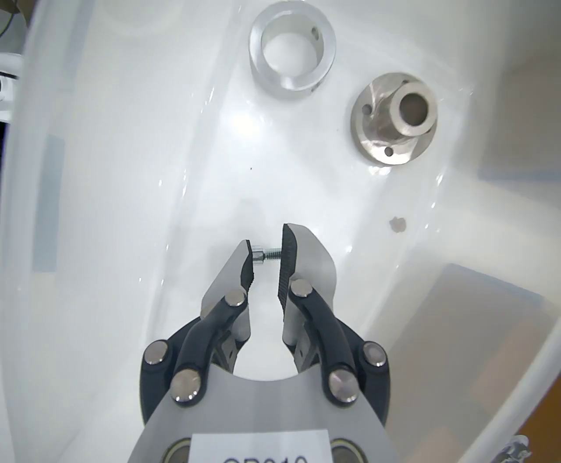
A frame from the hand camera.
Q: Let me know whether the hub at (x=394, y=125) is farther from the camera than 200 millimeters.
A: no
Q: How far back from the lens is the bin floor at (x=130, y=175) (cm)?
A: 14.3 centimeters
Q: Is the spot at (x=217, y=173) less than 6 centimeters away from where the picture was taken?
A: no
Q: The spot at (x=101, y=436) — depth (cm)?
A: 18.4 centimeters
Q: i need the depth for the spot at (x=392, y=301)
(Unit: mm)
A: 165 millimeters
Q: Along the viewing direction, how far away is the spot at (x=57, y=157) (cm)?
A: 13.6 centimeters
